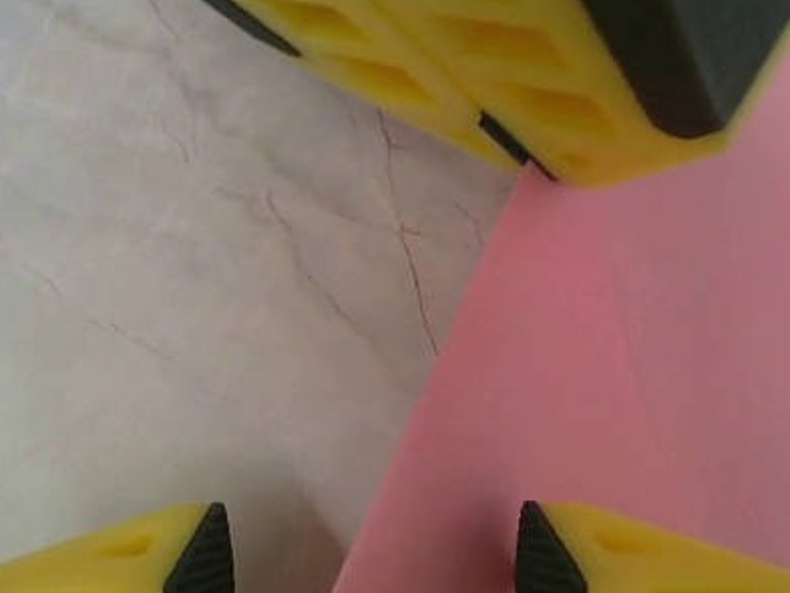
Does the pink paper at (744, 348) lie on the left-hand or right-hand side of the gripper?
Answer: right
How far away from the viewer does the pink paper sit (cm)? Roughly is fine.
Answer: 13
